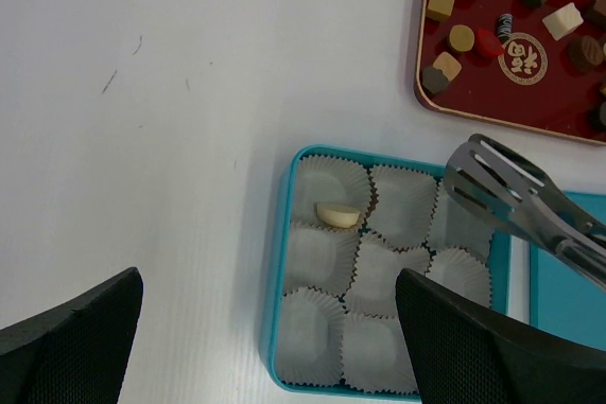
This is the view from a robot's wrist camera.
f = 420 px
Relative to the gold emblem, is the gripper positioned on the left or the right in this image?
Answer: Left
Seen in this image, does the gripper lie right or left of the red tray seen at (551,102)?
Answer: Left
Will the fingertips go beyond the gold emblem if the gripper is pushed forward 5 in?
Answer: No
